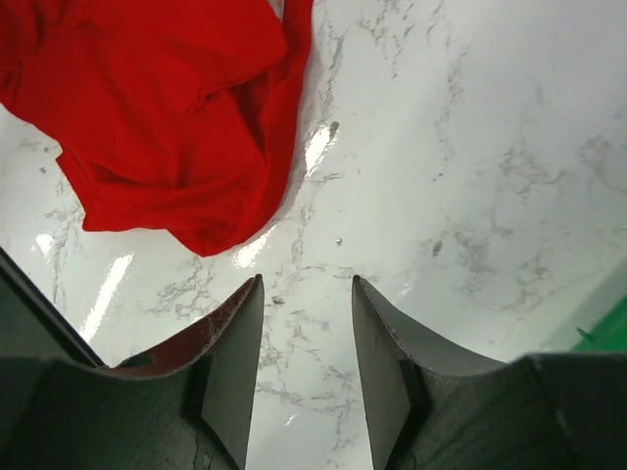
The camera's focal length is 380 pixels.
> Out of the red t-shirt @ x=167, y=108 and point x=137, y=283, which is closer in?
The red t-shirt @ x=167, y=108
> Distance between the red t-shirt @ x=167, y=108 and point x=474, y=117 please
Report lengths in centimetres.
27.3 centimetres
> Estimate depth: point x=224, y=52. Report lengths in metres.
0.321 metres
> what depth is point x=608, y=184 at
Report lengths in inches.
10.0 inches
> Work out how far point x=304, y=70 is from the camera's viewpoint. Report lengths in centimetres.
31.3 centimetres
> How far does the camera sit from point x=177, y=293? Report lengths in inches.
15.9 inches
